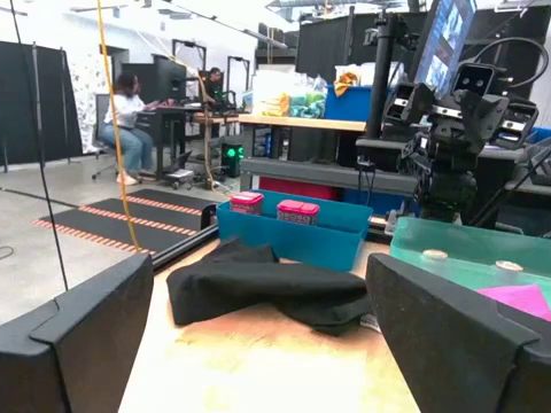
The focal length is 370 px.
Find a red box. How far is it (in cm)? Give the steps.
Location: (295, 211)
Opposite edges: (278, 208), (317, 215)
Span in pixels = √((317 − 278)² + (215 − 208)²) = 40 px
Actual span ≈ 6.5 cm
Distance = focal length × actual span ÷ span in pixels = 370 × 6.5 ÷ 40 = 60.1 cm
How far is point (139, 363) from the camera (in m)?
0.367
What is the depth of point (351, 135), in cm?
234.9
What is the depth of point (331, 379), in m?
0.357
